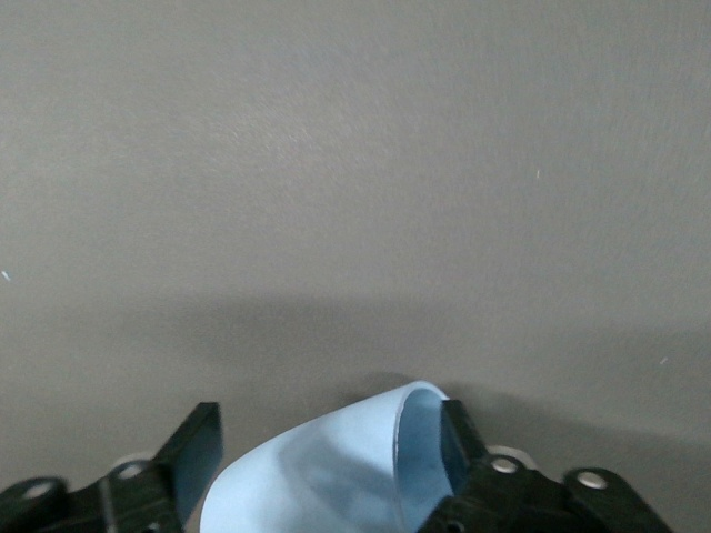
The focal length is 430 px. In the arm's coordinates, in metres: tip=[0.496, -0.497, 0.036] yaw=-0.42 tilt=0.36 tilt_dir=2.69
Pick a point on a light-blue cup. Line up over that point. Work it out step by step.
Light-blue cup: at (322, 479)
Going straight down, the gripper lands at: (331, 434)
Error right in the image ≈ 0.005 m, after correcting for the viewing angle (in raw pixels, the point is left of the landing spot)
Error up in the image ≈ -0.006 m
Image right, in the arm's axes = (cos(yaw), sin(yaw)) = (cos(-0.42), sin(-0.42)) = (0.913, -0.408)
Image up, in the arm's axes = (-sin(yaw), cos(yaw)) = (0.408, 0.913)
Move = error right × image right + error up × image up = 0.005 × (0.913, -0.408) + (-0.006) × (0.408, 0.913) = (0.002, -0.008) m
New position = tip + move = (0.496, -0.497) + (0.002, -0.008) = (0.498, -0.505) m
Distance to move = √(0.002² + (-0.008)²) = 0.008 m
Lined up before moving (within 0.02 m)? 0.008 < 0.02, so yes
